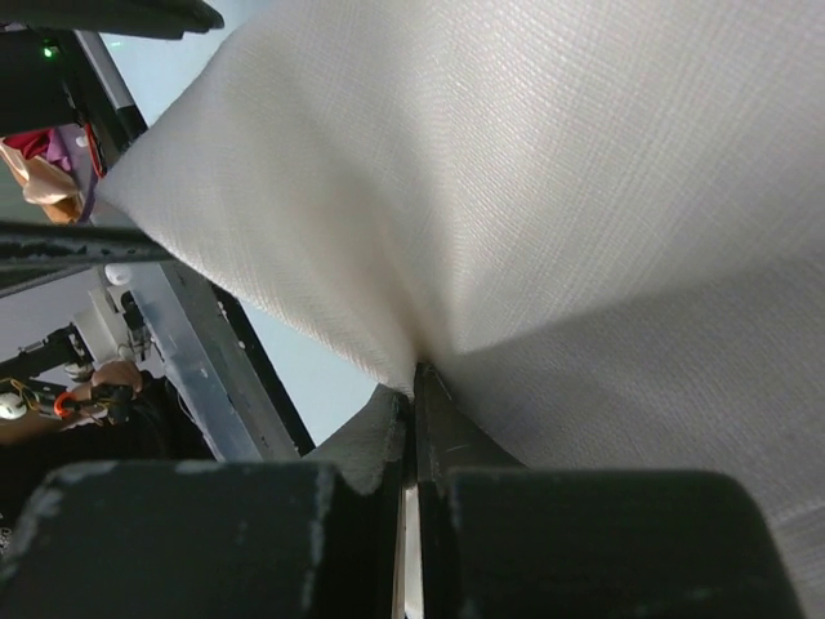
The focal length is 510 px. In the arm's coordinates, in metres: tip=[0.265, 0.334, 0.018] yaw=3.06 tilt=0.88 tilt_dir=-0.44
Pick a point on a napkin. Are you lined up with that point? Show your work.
Napkin: at (542, 181)
Going straight down, the gripper lands at: (414, 369)
Gap right in the image ≈ 0.036 m
Gap up in the image ≈ 0.067 m
Image right, in the arm's axes = (cos(yaw), sin(yaw)) = (cos(3.06), sin(3.06)) = (-0.997, 0.082)
Image up, in the arm's axes = (-sin(yaw), cos(yaw)) = (-0.082, -0.997)
Move = gap right * image right + gap up * image up = 0.036 * (-0.997, 0.082) + 0.067 * (-0.082, -0.997) = (-0.041, -0.064) m
New position = tip + move = (0.265, 0.334) + (-0.041, -0.064) = (0.224, 0.270) m
Distance to move = sqrt((-0.041)^2 + (-0.064)^2) = 0.076 m
Lined up (within 0.02 m)? 0.076 >= 0.02, so no
